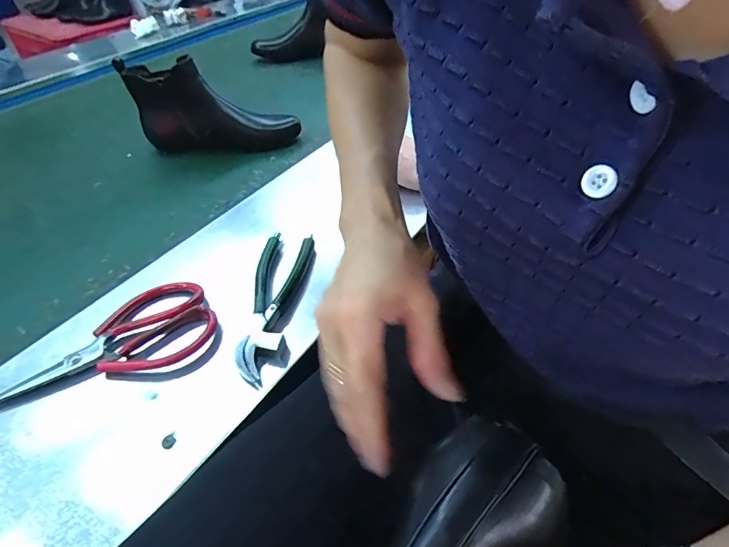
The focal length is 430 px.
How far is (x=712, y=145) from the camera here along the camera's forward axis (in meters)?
0.149

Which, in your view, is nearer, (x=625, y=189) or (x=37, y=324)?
(x=625, y=189)

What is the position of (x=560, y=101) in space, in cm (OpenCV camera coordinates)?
(7.7, -6.7, 16.9)

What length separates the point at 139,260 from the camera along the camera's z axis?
54.5 cm

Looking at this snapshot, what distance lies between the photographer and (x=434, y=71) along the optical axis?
192mm

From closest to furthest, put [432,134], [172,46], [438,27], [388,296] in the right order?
[438,27] → [432,134] → [388,296] → [172,46]

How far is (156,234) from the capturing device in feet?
1.923

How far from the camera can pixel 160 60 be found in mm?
1159

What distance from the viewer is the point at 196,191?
658mm

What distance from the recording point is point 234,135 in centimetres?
74.5

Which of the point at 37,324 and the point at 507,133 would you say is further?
the point at 37,324

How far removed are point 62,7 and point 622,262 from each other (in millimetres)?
2665

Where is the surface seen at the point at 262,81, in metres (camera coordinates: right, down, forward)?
(-0.240, -0.450, 1.016)

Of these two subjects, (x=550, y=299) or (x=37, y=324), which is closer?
(x=550, y=299)

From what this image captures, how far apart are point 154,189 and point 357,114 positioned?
0.488 m

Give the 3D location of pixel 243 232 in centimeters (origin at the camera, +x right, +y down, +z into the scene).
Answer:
(-16.5, -5.6, 59.0)

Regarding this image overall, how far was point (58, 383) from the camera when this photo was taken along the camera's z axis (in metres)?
0.385

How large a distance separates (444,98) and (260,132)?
0.613 meters

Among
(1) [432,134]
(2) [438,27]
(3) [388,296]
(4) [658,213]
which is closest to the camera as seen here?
(4) [658,213]

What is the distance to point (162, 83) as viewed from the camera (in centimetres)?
67.4

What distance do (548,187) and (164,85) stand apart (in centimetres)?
68.4

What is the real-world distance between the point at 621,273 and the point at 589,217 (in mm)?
25

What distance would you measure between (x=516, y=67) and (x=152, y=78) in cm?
67.7
